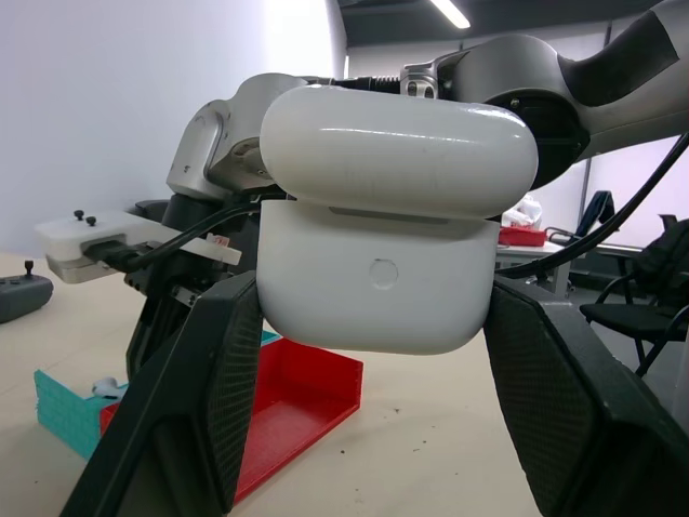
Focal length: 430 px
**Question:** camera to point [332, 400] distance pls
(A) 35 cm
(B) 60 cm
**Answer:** A

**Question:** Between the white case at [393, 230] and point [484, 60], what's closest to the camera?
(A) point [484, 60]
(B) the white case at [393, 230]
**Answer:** B

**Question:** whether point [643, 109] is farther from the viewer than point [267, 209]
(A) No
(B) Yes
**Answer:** B

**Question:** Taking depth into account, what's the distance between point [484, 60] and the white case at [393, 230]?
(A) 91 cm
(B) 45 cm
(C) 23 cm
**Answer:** C

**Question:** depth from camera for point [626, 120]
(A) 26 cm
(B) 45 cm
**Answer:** A

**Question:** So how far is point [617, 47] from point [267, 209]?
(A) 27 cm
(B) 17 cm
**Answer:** A

